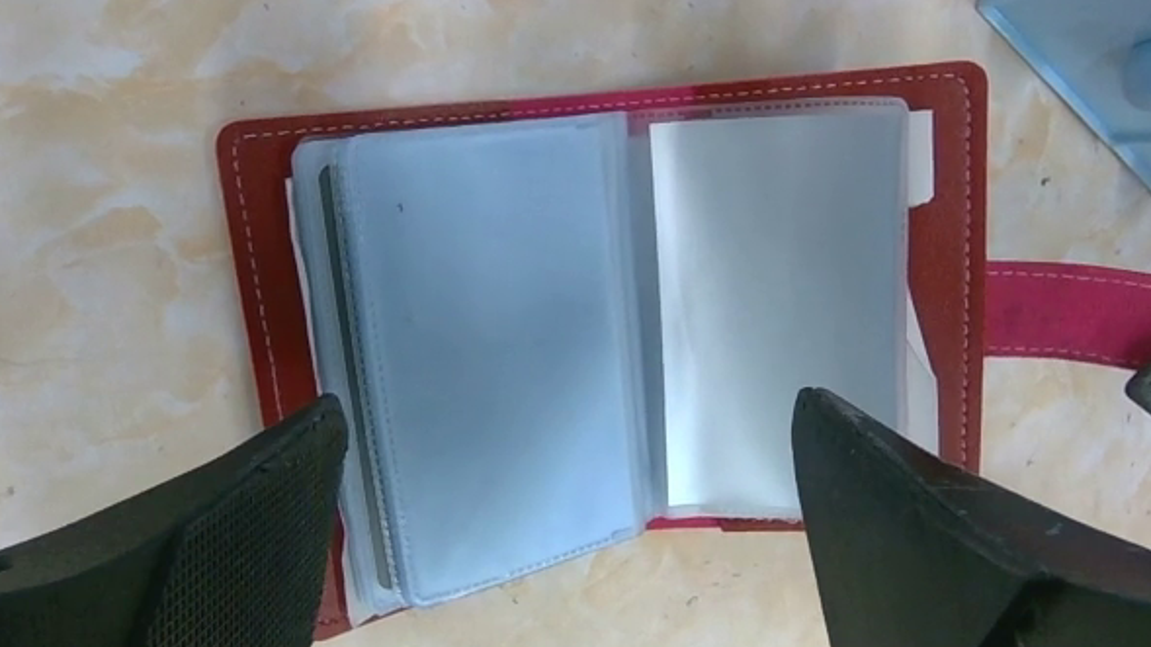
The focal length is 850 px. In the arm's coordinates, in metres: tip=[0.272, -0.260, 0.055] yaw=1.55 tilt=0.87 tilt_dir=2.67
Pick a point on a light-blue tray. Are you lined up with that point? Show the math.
Light-blue tray: pixel (1083, 38)
Going straight down, the gripper lands at: (523, 386)
Error right in the image ≈ 0.160 m
Error up in the image ≈ 0.081 m
Image right, in the arm's axes = (cos(yaw), sin(yaw)) = (cos(1.55), sin(1.55)) = (0.021, 1.000)
Image up, in the arm's axes = (-sin(yaw), cos(yaw)) = (-1.000, 0.021)
Move = error right * image right + error up * image up = 0.160 * (0.021, 1.000) + 0.081 * (-1.000, 0.021) = (-0.078, 0.162) m
Target = tip + move = (0.272, -0.260) + (-0.078, 0.162) = (0.194, -0.098) m
Distance to move = sqrt((-0.078)^2 + 0.162^2) = 0.180 m
Lined up (within 0.02 m)? 0.180 >= 0.02, so no
